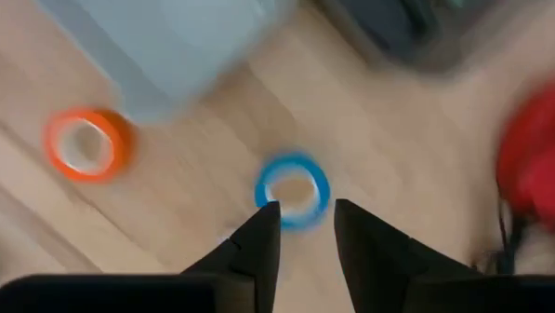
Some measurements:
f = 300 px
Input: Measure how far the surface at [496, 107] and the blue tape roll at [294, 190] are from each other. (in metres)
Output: My estimate is 0.187 m.
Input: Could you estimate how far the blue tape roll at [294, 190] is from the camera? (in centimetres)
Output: Close to 25.5 cm.
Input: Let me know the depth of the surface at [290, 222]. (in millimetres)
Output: 252 mm or so.
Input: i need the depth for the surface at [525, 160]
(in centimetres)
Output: 23.5 cm, roughly.
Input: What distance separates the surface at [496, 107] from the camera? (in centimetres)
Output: Around 25.6 cm.
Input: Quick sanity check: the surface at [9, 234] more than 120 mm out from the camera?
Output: yes
